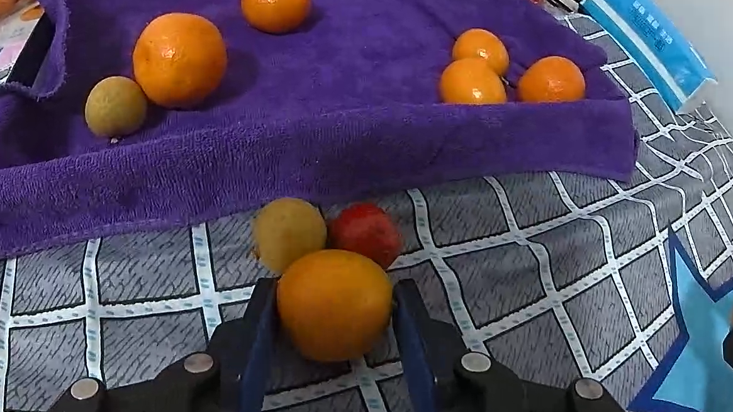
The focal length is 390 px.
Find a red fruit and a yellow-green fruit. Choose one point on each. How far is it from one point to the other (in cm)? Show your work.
Red fruit: at (365, 234), depth ≈ 12.5 cm
Yellow-green fruit: at (289, 233), depth ≈ 12.0 cm
Gap in the image plane ≈ 2.4 cm
Depth gap = 12.5 - 12.0 = 0.5 cm
Total distance = √(gap in the image plane² + depth gap²) = √(2.4² + 0.5²) = 2.5 cm
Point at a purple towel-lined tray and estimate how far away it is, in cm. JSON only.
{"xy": [292, 139], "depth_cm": 12.3}
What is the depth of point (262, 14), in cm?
19.9
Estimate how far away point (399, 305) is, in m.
0.107
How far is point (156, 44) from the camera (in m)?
0.141
